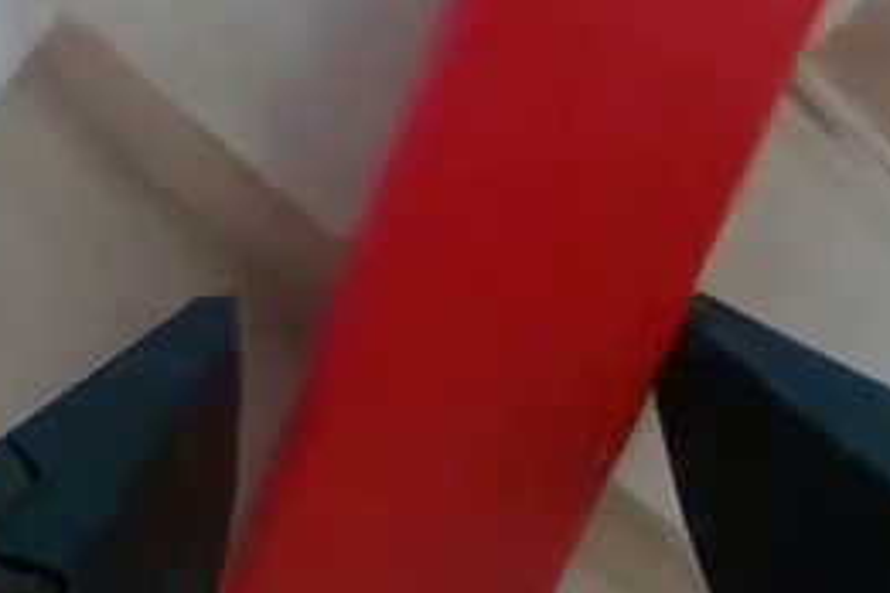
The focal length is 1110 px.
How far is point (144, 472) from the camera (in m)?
0.073
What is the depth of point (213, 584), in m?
0.093
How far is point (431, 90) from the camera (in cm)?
9.5
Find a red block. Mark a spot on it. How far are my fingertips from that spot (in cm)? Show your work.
Where the fingertips would meet: pixel (464, 337), depth ≈ 10.9 cm
Red block: pixel (557, 270), depth ≈ 9.7 cm
Forward = object depth − fingertip depth = 9.7 − 10.9 = -1.2 cm
Right of the fingertips ≈ 0.7 cm
Down from the fingertips ≈ -0.8 cm
Total distance = √(forward² + right² + down²) = √((-1.2)² + 0.7² + (-0.8)²) = 1.6 cm
